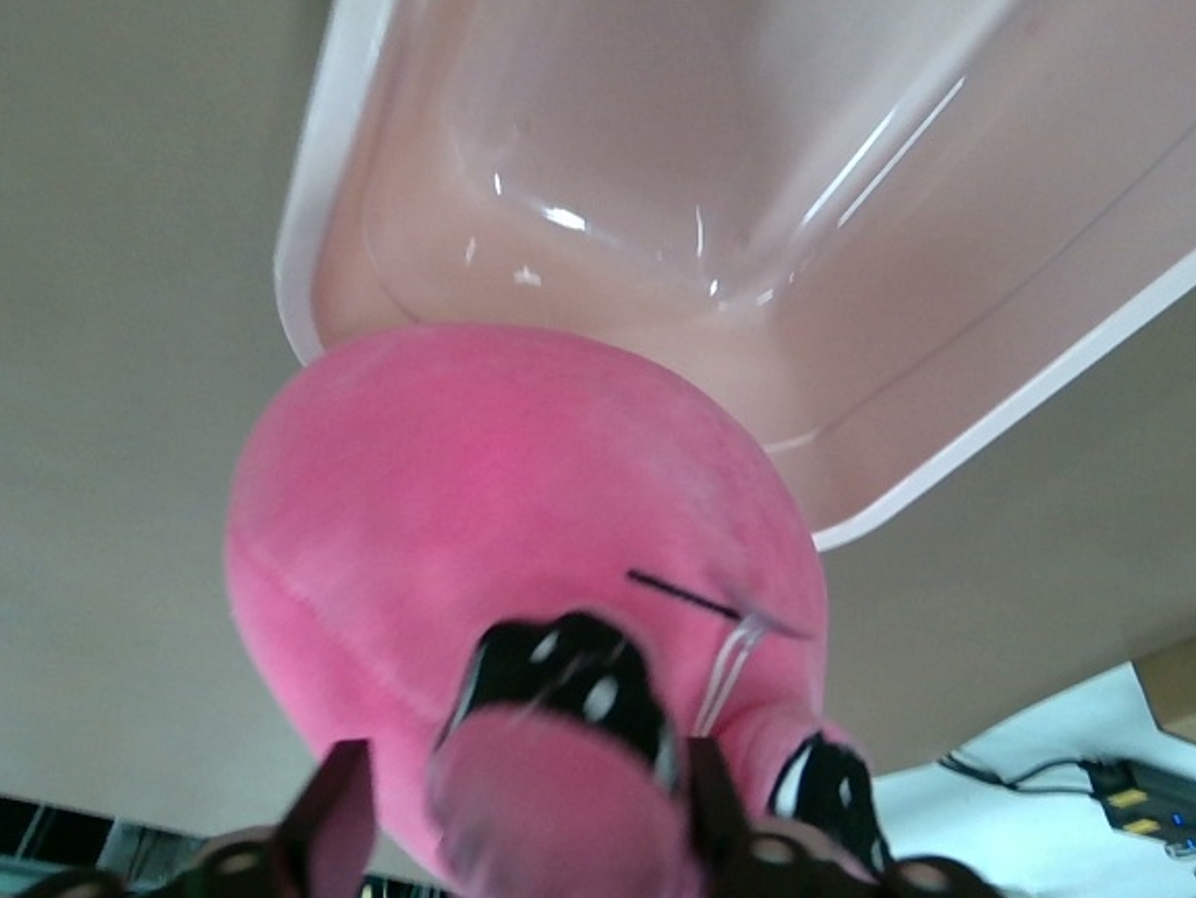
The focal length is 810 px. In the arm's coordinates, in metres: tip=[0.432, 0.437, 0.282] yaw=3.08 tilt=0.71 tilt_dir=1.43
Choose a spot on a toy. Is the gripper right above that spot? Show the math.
Toy: pixel (521, 565)
Spot straight below the gripper: (587, 159)
Gap right in the picture ≈ -0.005 m
Gap up in the picture ≈ 0.012 m (measured parallel to the ground, though from here the point appears below the landing spot)
Picture right, in the arm's axes = (cos(yaw), sin(yaw)) = (cos(3.08), sin(3.08)) = (-0.998, 0.062)
Picture up, in the arm's axes = (-sin(yaw), cos(yaw)) = (-0.062, -0.998)
Move = gap right × picture right + gap up × picture up = -0.005 × (-0.998, 0.062) + 0.012 × (-0.062, -0.998) = (0.004, -0.012) m
New position = tip + move = (0.432, 0.437) + (0.004, -0.012) = (0.436, 0.425) m
Distance to move = √(0.004² + (-0.012)²) = 0.013 m
Lined up (within 0.02 m)? 0.013 < 0.02, so yes
